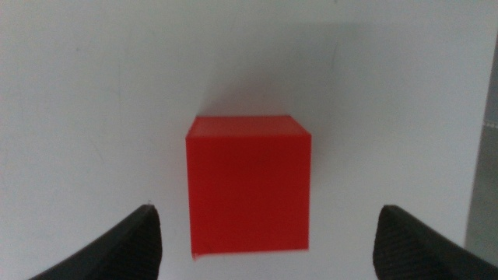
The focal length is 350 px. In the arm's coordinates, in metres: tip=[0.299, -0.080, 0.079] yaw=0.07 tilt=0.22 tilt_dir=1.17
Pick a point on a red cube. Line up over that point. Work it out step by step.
Red cube: at (248, 183)
Spot straight below the gripper: (258, 215)
Gap right in the image ≈ -0.004 m
Gap up in the image ≈ 0.013 m
Image right, in the arm's axes = (cos(yaw), sin(yaw)) = (cos(0.07), sin(0.07)) = (0.998, 0.070)
Image up, in the arm's axes = (-sin(yaw), cos(yaw)) = (-0.070, 0.998)
Move = gap right × image right + gap up × image up = -0.004 × (0.998, 0.070) + 0.013 × (-0.070, 0.998) = (-0.005, 0.013) m
New position = tip + move = (0.299, -0.080) + (-0.005, 0.013) = (0.294, -0.067) m
Length of the move = √((-0.005)² + 0.013²) = 0.014 m
Already lined up (within 0.02 m)? 0.014 < 0.02, so yes
